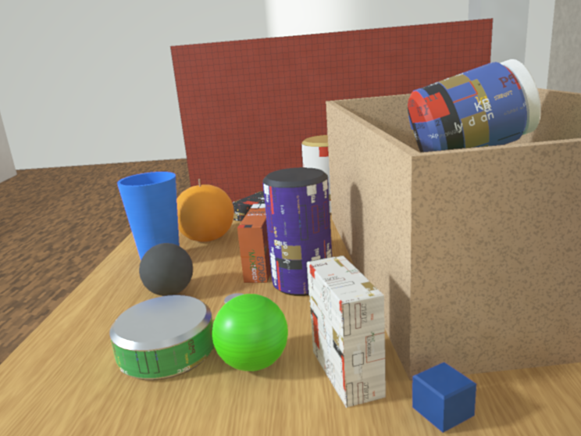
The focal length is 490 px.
| Euclidean distance the cup @ (151, 209) to the box @ (347, 329) | 32 cm |
| distance from camera to the cup @ (151, 209) | 56 cm |
| the ball @ (165, 269) depth | 49 cm |
| estimated 3D distance, the ball @ (165, 269) to the jar @ (475, 109) | 36 cm |
| depth at pixel (227, 327) | 36 cm |
| d(pixel (541, 253), pixel (469, 248)) | 5 cm |
| depth reading for the box @ (347, 329) | 32 cm |
| proximity winner pixel (249, 282) vs pixel (204, 194) | pixel (249, 282) |
